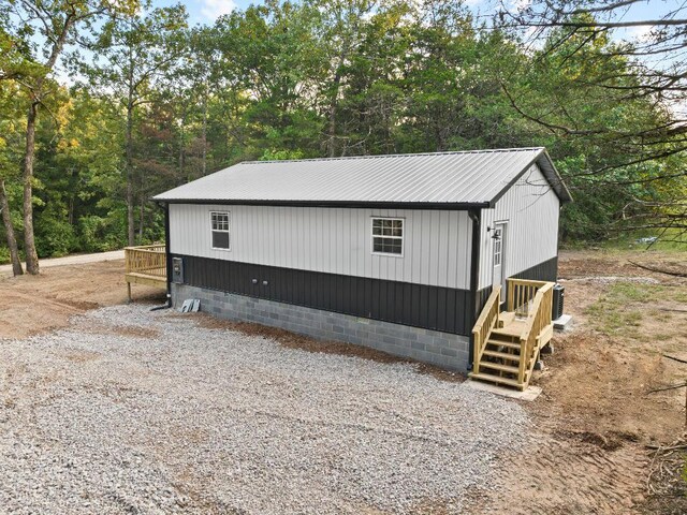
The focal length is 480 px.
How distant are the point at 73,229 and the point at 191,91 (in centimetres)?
1079

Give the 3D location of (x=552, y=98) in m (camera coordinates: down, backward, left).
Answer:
(-1.79, -5.37, -2.35)

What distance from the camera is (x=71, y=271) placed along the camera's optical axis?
20.2m

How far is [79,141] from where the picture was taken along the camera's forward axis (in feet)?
92.4

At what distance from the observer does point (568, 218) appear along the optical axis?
75.6ft

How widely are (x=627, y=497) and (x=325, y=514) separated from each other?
3.13 metres

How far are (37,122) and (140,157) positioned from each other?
5.71m

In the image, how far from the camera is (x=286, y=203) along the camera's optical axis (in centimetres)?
1081

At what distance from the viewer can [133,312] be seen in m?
13.3

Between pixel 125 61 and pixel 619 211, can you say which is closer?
pixel 619 211

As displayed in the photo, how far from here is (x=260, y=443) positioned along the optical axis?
5.89m

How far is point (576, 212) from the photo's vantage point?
2266cm

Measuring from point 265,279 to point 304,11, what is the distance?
18.7 m

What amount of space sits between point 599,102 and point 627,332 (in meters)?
8.10

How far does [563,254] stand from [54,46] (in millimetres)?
24130

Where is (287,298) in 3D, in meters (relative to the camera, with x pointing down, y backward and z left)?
(0.99, -11.43, 1.35)

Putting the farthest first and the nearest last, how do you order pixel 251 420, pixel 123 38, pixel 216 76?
pixel 216 76
pixel 123 38
pixel 251 420

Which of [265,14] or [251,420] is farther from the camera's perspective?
[265,14]

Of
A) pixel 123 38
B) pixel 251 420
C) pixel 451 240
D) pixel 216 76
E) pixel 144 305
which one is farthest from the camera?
pixel 216 76

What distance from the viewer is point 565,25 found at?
11.7 ft

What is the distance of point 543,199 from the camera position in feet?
38.2

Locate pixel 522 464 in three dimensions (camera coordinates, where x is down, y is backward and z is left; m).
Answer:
(2.41, -5.56, -2.08)

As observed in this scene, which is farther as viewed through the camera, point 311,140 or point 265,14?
point 265,14
